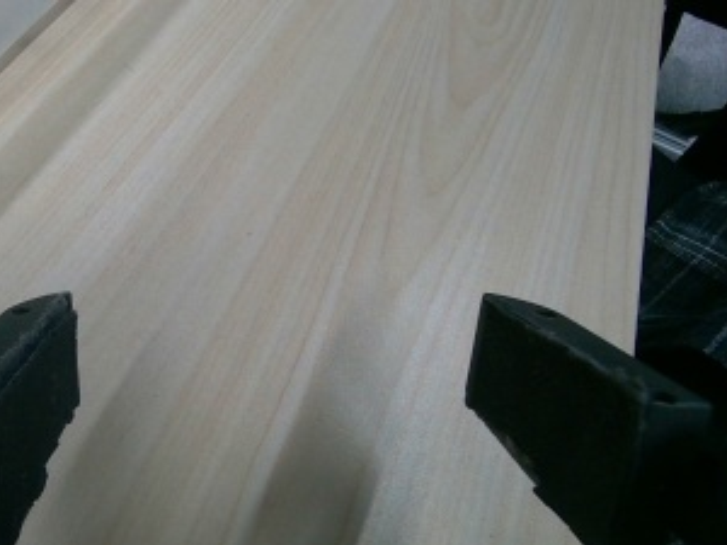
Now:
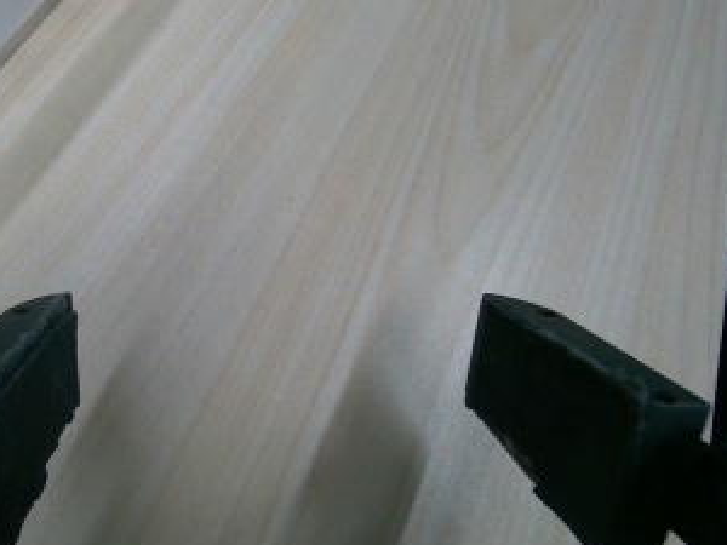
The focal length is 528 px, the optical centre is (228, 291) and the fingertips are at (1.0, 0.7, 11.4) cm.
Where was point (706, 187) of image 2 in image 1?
[618, 235]
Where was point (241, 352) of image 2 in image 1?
[199, 378]
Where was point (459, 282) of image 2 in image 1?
[403, 315]
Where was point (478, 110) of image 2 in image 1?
[422, 158]
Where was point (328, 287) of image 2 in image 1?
[283, 318]
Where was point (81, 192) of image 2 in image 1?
[48, 222]
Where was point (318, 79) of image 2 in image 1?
[276, 124]
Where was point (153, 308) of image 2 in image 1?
[116, 336]
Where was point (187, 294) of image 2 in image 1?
[150, 321]
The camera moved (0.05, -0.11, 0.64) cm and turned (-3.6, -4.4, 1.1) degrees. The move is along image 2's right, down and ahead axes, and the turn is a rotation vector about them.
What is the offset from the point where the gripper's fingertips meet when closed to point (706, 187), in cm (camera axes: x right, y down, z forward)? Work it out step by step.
Match in image 1: (618, 235)
Lens distortion: small, but the shift is too small to rely on once the turn is undone
Depth ≈ 14.7 cm
Right of the camera ≈ 13.5 cm
Down from the camera ≈ -2.9 cm
Offset = (right, down, depth) - fingertips = (13.5, -2.9, 14.7) - (1.0, 0.7, 11.4) = (12.5, -3.6, 3.3) cm
Between the fingers? no
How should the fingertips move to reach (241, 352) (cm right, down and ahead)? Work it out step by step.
Match in image 1: (199, 378)
Lens distortion: small
Corrected for the turn = (199, 378) rotated by (3.6, 4.4, -1.1) degrees = (241, 344)
Shift in y = 344 - 352 = -8 px, too small to triangulate
Depth ≈ 12.1 cm
Right of the camera = (x - centre x) · depth / focal length = (241 - 228) · 12.1 / 528 = 0.3 cm
Down from the camera = (y - centre y) · depth / focal length = (352 - 291) · 12.1 / 528 = 1.4 cm
Offset = (right, down, depth) - fingertips = (0.3, 1.4, 12.1) - (1.0, 0.7, 11.4) = (-0.7, 0.7, 0.7) cm
Between the fingers? maybe
